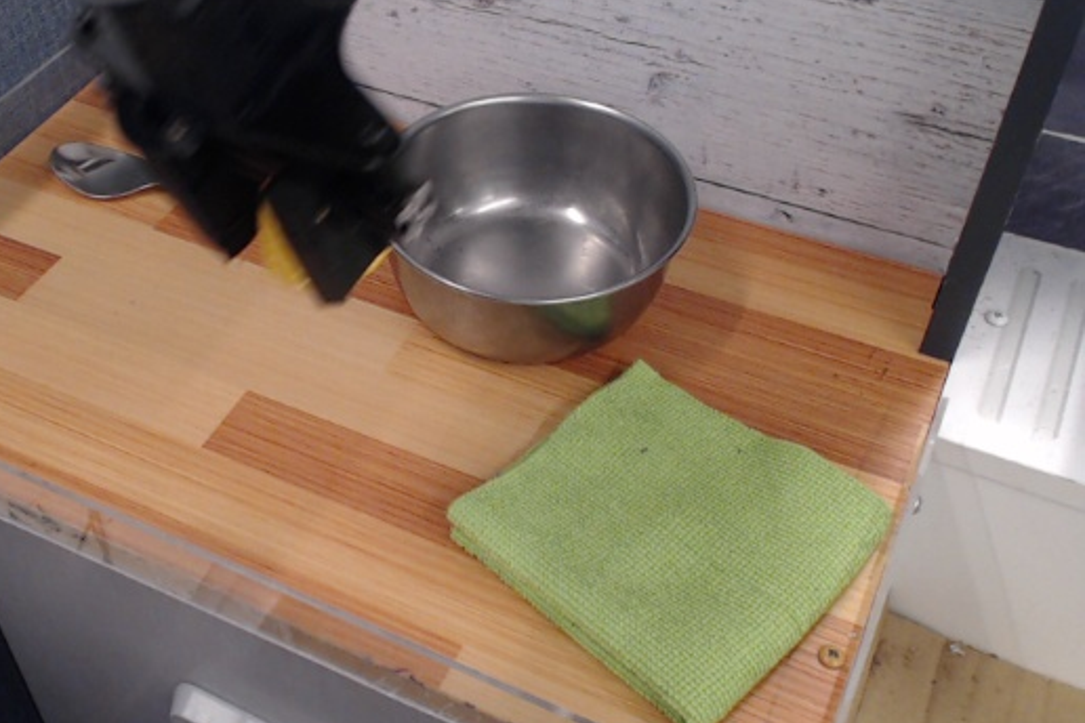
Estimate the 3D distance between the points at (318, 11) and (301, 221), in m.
0.05
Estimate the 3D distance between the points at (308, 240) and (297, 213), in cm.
1.1
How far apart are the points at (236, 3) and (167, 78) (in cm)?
2.8
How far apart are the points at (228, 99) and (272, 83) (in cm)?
1.4
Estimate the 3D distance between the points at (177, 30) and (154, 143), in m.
0.06
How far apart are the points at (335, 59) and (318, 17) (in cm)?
1.1
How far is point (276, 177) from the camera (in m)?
0.32
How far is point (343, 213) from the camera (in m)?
0.31
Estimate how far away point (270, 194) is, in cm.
30.2
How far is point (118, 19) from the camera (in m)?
0.28
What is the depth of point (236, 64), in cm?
28.2
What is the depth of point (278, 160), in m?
0.31
